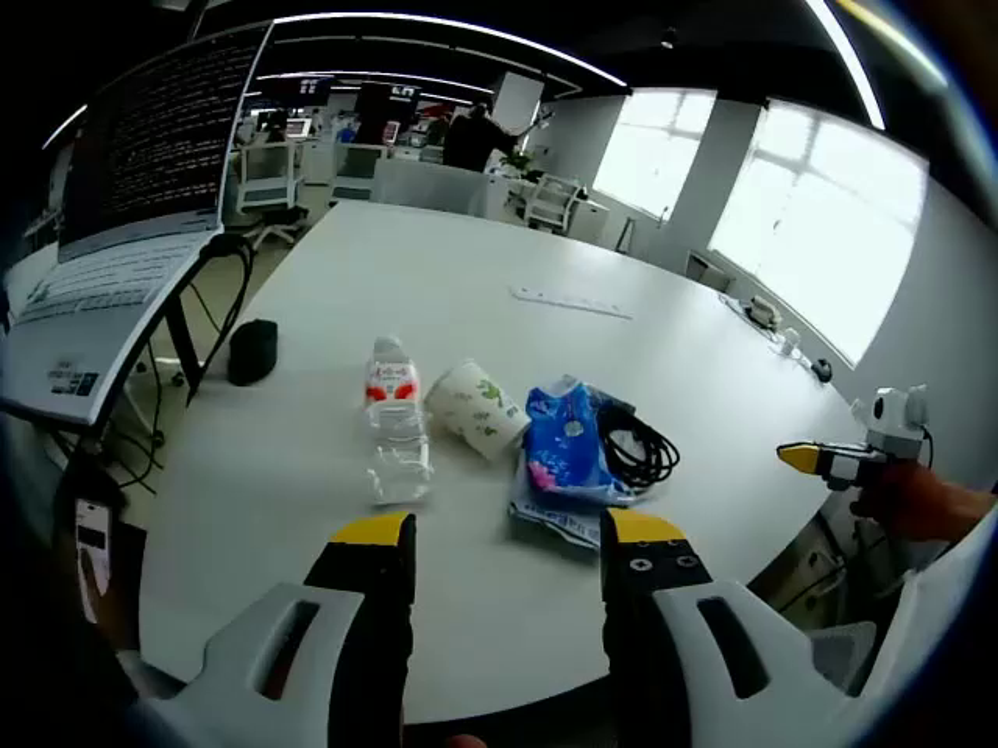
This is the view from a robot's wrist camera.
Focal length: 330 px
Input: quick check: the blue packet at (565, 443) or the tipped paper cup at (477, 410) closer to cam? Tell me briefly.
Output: The tipped paper cup is in front.
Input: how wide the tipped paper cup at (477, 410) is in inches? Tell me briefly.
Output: It measures about 2.2 inches.
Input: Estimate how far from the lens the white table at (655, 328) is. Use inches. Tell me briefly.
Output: 27.8 inches, roughly.
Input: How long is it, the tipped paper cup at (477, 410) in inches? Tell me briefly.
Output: around 3.3 inches
